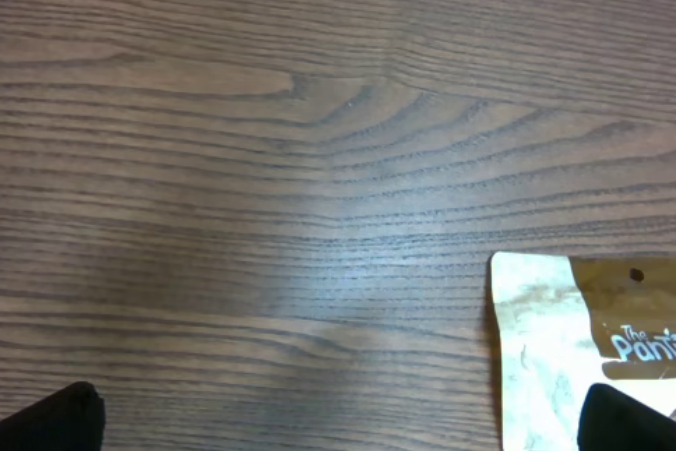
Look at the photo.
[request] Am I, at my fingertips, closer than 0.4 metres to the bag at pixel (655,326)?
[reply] Yes.
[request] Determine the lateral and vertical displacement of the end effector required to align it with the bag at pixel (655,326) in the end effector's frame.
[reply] Right by 0.162 metres; down by 0.063 metres.
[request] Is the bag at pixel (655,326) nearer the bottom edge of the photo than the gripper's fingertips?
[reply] No.
